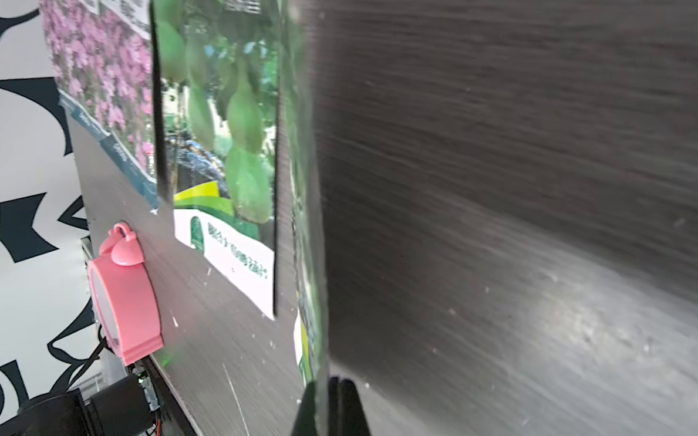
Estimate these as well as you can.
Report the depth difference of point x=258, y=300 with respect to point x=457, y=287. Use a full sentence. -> The difference in camera distance, point x=258, y=300 minus point x=457, y=287, is 0.104 meters.
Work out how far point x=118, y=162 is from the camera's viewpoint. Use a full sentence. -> Point x=118, y=162 is at a depth of 0.353 meters.
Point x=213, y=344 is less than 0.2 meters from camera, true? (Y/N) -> N
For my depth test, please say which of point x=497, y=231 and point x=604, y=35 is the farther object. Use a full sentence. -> Of point x=497, y=231 and point x=604, y=35, the camera is farther from point x=497, y=231.
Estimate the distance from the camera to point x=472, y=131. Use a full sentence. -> The distance between the camera and point x=472, y=131 comes out to 0.115 meters.
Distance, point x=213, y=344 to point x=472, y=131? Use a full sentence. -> The 3D distance between point x=213, y=344 and point x=472, y=131 comes to 0.285 meters.
